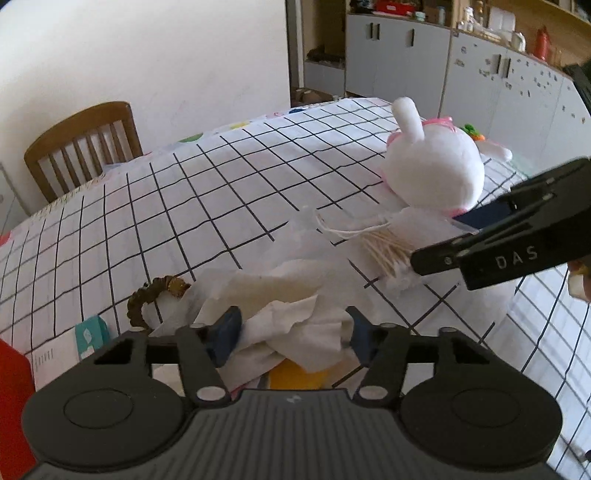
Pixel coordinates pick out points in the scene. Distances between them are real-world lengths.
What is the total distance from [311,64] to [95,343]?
119.13 inches

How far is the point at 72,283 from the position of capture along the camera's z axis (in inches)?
8.40

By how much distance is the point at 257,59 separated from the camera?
976mm

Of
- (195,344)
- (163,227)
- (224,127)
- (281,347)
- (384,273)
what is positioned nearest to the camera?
(195,344)

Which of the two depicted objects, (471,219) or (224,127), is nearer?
(471,219)

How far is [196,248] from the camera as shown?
0.240m

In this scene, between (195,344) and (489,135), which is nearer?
(195,344)

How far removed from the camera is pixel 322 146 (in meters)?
0.357

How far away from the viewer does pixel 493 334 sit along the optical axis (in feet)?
0.542

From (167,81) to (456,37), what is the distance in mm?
1789

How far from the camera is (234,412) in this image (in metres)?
0.051

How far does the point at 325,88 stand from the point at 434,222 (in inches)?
110.65

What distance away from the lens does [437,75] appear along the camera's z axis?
4.933 feet

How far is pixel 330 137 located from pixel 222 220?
211 millimetres

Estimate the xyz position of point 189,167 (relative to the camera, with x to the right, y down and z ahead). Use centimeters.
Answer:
(-13.4, -10.2, 33.4)

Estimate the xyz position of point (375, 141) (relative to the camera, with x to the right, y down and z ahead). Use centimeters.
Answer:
(11.9, -15.0, 36.8)

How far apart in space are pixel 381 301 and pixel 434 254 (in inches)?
2.47

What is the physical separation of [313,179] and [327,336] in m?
0.214

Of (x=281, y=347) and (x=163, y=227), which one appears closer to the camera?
(x=281, y=347)

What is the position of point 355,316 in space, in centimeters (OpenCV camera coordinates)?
(2.9, 3.3, 12.4)

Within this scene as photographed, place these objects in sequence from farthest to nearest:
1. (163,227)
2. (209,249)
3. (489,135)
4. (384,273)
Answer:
1. (489,135)
2. (163,227)
3. (209,249)
4. (384,273)

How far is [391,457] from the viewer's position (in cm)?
3.6

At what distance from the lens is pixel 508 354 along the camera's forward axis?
15.2cm
